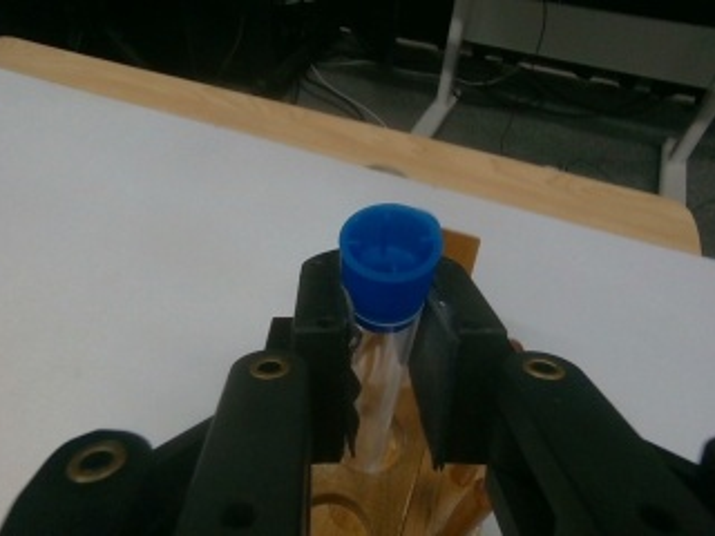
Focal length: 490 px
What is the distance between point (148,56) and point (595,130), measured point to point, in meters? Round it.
Close to 1.51 m.

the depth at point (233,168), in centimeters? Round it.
I'd say 39 cm.

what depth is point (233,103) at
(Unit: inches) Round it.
Roughly 20 in.

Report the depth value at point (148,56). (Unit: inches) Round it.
59 in from the camera.

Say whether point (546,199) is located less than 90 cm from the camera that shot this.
yes

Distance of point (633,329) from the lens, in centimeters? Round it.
It's about 30 cm away.

